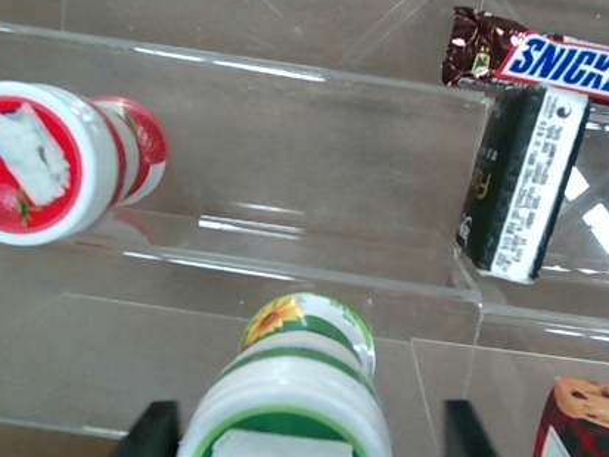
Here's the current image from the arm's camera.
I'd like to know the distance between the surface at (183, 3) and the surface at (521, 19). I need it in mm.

203 millimetres

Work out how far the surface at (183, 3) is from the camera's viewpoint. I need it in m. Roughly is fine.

0.35 metres

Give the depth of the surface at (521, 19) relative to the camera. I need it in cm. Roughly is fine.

33 centimetres

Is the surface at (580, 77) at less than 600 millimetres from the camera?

yes

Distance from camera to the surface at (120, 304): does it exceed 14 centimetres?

yes

